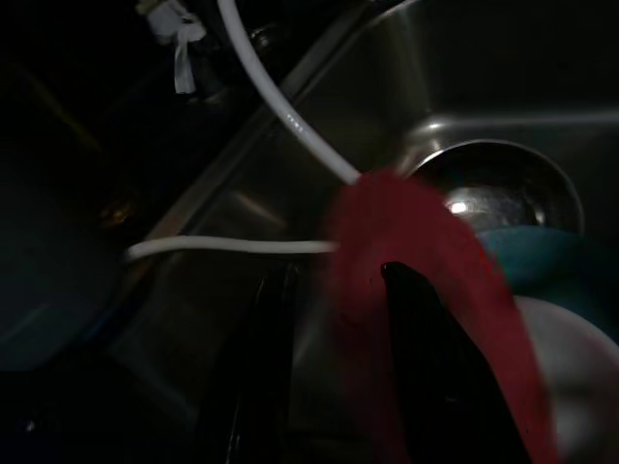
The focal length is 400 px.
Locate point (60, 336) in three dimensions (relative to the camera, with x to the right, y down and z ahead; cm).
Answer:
(-15.3, 6.6, 24.0)

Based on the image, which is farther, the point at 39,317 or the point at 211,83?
the point at 211,83

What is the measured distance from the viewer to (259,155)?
0.35 m

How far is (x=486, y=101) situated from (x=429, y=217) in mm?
366

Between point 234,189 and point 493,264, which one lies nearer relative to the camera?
point 493,264

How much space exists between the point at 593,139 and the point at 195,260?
1.387 feet

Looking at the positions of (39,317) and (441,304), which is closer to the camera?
(441,304)

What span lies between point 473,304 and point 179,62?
0.35 m

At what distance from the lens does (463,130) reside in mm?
487

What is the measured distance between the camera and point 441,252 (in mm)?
164

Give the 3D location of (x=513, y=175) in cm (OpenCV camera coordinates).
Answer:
(19.0, -5.0, 37.3)

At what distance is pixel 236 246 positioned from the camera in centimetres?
30.0

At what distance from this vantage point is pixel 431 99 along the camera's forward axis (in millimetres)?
483

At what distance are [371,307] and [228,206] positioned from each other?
0.765 feet

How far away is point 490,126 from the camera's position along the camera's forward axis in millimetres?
476

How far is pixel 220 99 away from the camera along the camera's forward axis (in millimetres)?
395

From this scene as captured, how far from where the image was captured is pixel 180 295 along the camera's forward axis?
0.30m

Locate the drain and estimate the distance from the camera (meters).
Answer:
[503, 188], 0.381 meters
